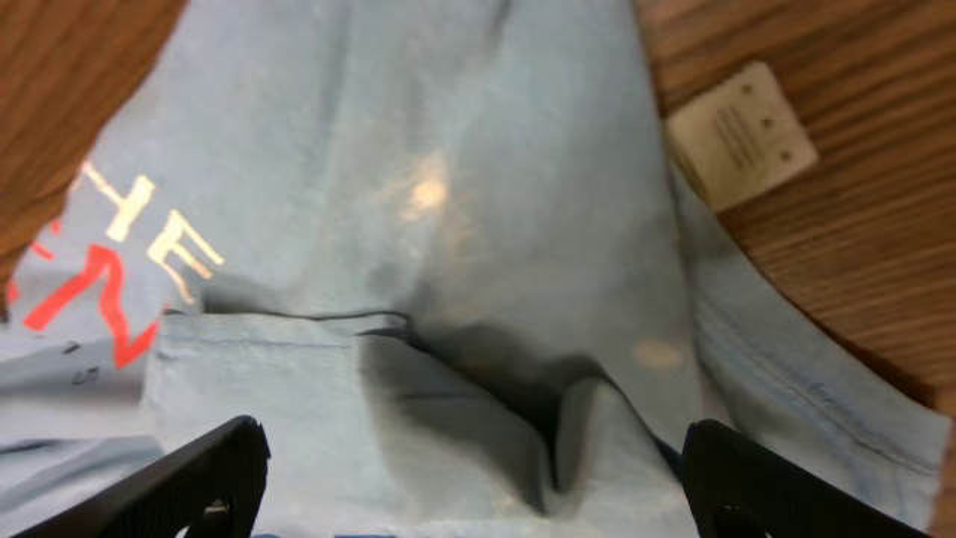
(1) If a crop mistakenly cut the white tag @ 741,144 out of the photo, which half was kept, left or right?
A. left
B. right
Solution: A.
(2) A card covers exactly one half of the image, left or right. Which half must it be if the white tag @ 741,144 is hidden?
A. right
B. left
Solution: A.
